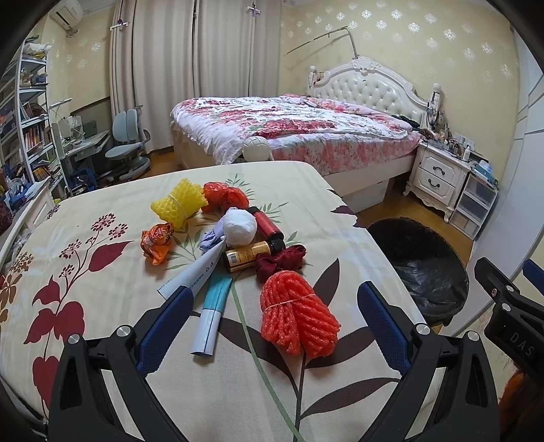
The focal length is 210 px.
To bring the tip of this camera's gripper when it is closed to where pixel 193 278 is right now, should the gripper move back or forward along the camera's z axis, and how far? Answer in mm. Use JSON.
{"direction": "forward", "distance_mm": 61}

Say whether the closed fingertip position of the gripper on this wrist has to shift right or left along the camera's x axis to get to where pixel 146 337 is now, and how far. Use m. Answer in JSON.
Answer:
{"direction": "left", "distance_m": 0.052}

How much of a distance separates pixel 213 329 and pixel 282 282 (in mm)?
79

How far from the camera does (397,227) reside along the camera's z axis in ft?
1.505

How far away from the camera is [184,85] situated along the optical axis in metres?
2.163

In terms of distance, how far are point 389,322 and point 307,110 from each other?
1620mm

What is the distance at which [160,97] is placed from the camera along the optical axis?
2.087m

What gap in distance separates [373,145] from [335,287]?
3.785 feet

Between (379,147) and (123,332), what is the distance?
140.9cm

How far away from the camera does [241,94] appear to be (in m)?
2.701

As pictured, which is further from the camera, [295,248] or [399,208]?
[399,208]

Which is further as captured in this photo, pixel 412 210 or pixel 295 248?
pixel 412 210

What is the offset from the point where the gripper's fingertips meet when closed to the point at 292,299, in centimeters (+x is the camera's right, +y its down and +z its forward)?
(1.6, 2.1, 2.8)

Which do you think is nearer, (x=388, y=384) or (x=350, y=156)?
(x=388, y=384)

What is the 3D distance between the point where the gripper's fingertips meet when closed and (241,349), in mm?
86

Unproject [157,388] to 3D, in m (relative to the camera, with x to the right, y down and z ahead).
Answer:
(-0.102, 0.141, 0.122)

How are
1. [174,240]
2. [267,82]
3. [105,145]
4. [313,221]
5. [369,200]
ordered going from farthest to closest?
[267,82] > [105,145] > [369,200] > [313,221] > [174,240]

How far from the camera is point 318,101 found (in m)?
1.871

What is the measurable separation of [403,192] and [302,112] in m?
1.292

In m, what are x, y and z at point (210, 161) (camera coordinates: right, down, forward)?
(-0.275, -0.297, 0.860)

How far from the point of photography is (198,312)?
0.191m

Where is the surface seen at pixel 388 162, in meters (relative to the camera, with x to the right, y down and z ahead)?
(0.831, -0.476, 1.293)

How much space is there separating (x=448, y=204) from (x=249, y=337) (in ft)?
6.650

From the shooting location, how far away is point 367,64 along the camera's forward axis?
68.15 inches

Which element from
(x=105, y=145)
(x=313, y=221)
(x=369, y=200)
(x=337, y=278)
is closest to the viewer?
(x=337, y=278)

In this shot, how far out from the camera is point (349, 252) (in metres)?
0.270

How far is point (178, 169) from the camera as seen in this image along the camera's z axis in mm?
2119
